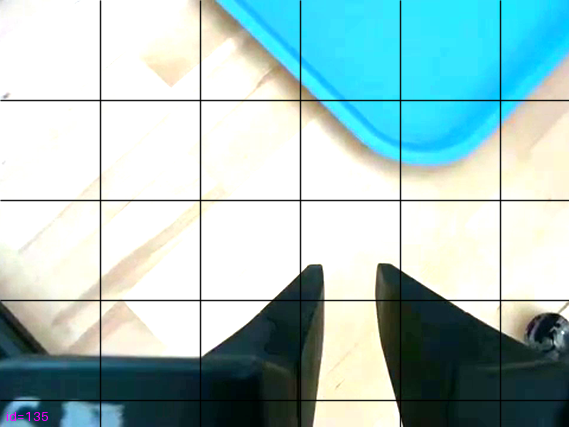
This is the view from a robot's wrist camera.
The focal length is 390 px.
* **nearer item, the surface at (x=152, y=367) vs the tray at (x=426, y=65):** the surface at (x=152, y=367)
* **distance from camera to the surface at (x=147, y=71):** 29.8 centimetres
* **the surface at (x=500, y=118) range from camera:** 28.0 centimetres
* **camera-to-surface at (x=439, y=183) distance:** 28.7 centimetres
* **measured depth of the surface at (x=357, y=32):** 30.4 centimetres
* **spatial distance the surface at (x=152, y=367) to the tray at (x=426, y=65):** 32.2 centimetres
